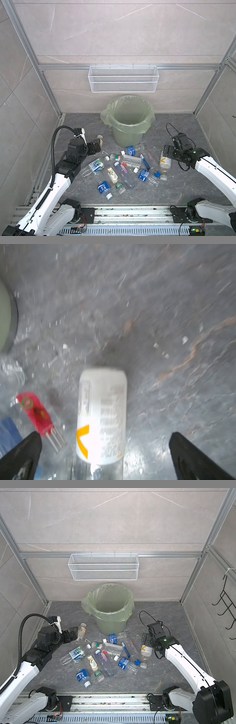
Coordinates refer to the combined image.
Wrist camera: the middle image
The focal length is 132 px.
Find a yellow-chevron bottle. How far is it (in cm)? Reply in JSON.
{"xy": [102, 418], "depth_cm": 15.6}
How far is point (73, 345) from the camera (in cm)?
24.1
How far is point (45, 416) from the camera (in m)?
0.199
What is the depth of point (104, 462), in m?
0.152
